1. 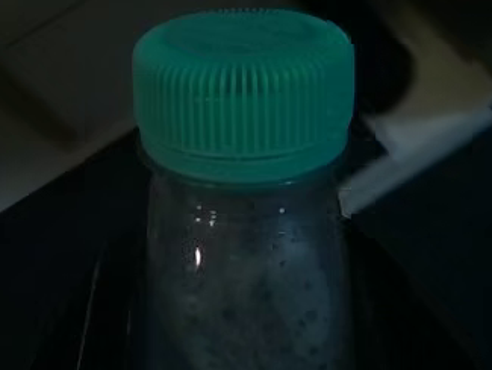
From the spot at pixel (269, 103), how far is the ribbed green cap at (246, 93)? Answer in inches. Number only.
0.1
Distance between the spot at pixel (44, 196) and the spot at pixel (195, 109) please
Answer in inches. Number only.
24.5
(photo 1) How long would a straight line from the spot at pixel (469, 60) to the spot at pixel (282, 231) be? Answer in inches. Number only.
26.6
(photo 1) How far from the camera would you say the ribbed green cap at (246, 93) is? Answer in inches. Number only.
2.7
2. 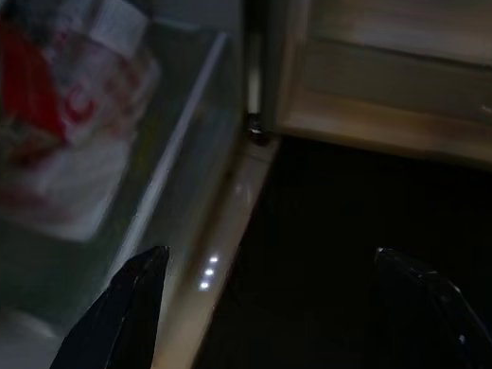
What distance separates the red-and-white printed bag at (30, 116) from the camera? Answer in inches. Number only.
14.7
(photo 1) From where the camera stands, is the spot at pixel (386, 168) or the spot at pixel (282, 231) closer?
spot at pixel (282, 231)
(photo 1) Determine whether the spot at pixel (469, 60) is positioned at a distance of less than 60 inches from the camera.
Yes
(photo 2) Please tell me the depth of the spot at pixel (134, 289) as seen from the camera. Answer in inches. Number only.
3.2
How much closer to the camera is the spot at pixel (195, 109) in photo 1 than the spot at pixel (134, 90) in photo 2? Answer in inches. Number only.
16.2
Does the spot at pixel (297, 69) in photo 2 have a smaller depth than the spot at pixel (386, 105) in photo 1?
Yes
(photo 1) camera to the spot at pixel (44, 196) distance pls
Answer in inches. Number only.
25.8
